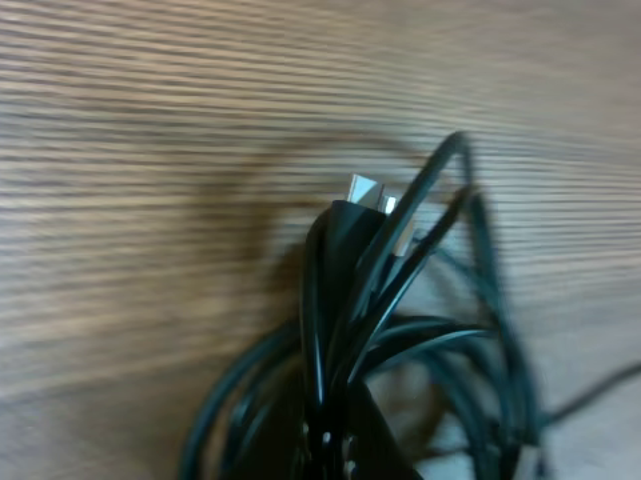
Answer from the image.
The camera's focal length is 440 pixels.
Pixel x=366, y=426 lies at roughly 6.8 cm from the camera.
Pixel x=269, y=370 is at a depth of 11.6 cm.
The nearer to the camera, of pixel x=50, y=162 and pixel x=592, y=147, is pixel x=50, y=162.
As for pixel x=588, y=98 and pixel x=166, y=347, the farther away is pixel x=588, y=98.
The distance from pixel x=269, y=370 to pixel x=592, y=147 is 16.1 cm.
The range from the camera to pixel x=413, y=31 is 13.2 cm.
